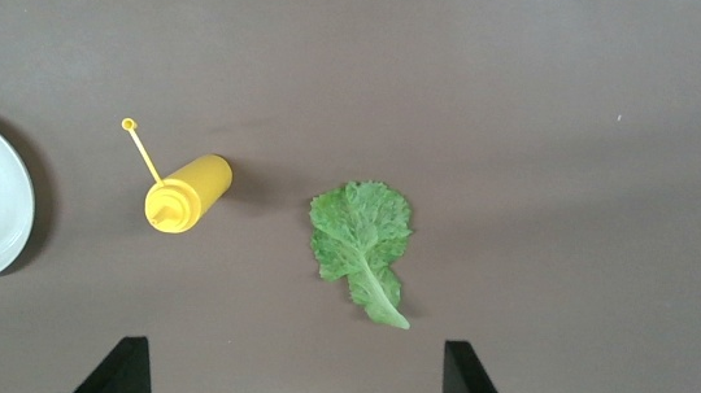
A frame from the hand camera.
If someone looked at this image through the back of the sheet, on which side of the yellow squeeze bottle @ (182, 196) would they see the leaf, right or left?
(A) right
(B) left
(B) left
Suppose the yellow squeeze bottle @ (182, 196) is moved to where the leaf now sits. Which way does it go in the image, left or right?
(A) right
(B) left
(A) right
